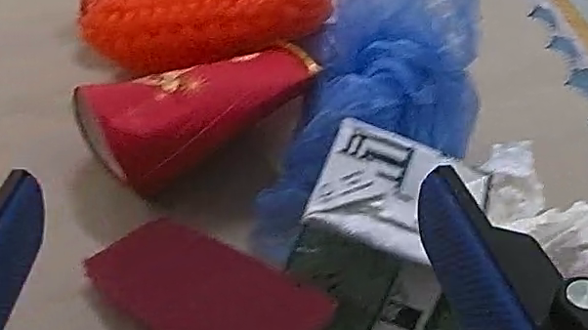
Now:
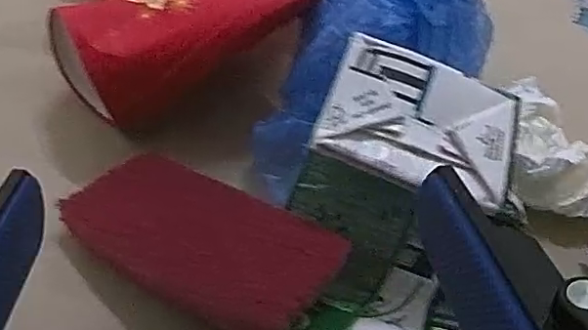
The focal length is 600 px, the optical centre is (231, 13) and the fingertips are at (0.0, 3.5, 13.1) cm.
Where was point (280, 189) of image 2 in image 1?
[280, 252]
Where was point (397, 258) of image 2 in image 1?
[381, 312]
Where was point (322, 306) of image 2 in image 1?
out of view
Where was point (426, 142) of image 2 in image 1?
[404, 216]
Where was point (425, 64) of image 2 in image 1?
[406, 146]
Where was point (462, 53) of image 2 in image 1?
[448, 127]
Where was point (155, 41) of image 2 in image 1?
[169, 120]
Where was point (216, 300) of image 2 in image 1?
out of view
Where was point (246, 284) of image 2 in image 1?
out of view
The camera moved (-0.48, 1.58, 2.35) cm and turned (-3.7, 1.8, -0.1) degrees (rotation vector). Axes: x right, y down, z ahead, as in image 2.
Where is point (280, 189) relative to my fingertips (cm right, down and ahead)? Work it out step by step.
In image 1: (280, 252)
Lens distortion: large, but it has little effect on this depth
Without the rotation = (280, 252) rotated by (3.7, -1.8, 0.1) degrees = (260, 208)
Shift in x = 260 - 280 = -20 px
Pixels from centre = 260 - 231 = 29 px
Depth = (focal length * move right - pixels from centre * move ahead) / shift = (600 * (-0.48) - 29 * 2.35) / (-20) = (-288 - 68.15) / (-20) = -356.15 / (-20) = 17.8 cm
Right of the camera: about 1.5 cm
Down from the camera: about 5.4 cm
From the fingertips = (right, down, depth) - fingertips = (1.5, 5.4, 17.8) - (0.0, 3.5, 13.1) = (1.5, 1.9, 4.7) cm
Between the fingers? no
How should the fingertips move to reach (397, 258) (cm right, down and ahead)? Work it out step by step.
In image 1: (381, 312)
Lens distortion: too large to triangulate
Depth by eye: about 15.9 cm
Right of the camera: about 4.8 cm
Down from the camera: about 7.1 cm
From the fingertips = (right, down, depth) - fingertips = (4.8, 7.1, 15.9) - (0.0, 3.5, 13.1) = (4.8, 3.6, 2.8) cm
Between the fingers? no
